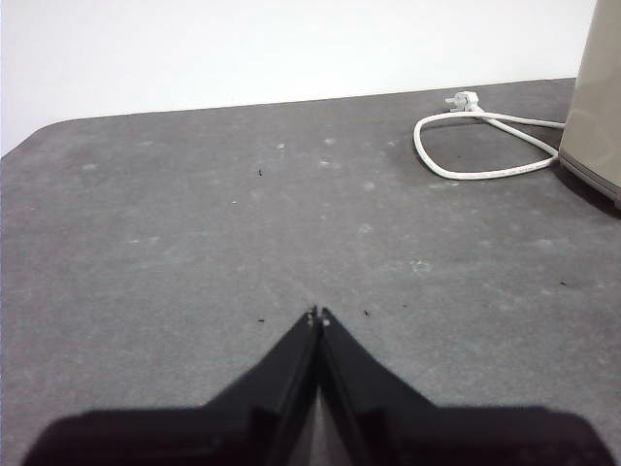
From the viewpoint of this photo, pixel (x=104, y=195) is 48 cm away.
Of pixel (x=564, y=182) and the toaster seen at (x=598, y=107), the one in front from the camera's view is the toaster seen at (x=598, y=107).
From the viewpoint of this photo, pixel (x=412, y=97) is 73 cm away.
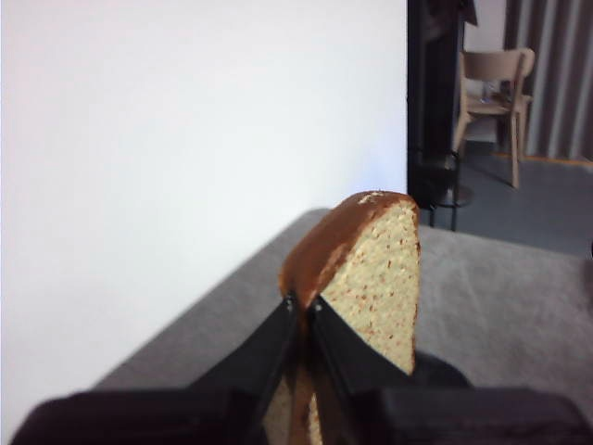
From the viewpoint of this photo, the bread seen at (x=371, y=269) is 16 cm away.
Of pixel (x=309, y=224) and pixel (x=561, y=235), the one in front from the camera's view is pixel (x=309, y=224).
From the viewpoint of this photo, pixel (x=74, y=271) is 55 cm away.
